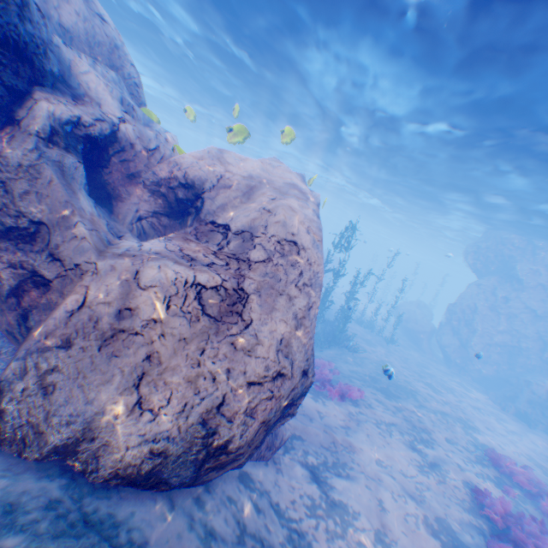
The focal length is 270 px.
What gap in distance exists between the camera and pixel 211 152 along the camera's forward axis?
252 inches

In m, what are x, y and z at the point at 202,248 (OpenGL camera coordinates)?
(-1.33, 0.47, -5.10)

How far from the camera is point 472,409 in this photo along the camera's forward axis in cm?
1642

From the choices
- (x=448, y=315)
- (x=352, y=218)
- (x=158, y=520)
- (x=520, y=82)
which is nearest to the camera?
(x=158, y=520)

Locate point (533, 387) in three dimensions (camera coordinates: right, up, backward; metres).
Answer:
(17.49, -7.63, -18.44)

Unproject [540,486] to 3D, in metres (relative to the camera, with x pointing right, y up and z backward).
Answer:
(10.13, -8.08, -10.41)

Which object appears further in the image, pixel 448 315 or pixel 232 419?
pixel 448 315

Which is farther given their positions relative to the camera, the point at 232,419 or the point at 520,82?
the point at 520,82

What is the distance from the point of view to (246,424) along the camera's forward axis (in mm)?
3920

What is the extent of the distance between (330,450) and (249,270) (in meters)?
6.43

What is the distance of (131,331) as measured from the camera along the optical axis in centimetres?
381

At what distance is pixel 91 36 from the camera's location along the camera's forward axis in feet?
21.2

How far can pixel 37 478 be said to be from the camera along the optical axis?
309 centimetres

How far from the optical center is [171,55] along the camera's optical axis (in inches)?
740

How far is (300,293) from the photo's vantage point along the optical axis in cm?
490

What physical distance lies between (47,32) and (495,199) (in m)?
23.5

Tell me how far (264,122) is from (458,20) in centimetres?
1809

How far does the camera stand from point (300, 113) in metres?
18.9

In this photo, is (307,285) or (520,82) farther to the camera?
(520,82)

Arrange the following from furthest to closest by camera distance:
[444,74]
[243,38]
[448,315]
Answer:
[448,315] → [243,38] → [444,74]

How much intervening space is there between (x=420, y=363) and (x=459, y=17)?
68.1 feet

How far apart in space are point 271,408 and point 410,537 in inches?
222

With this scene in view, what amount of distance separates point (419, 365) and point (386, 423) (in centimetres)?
1213
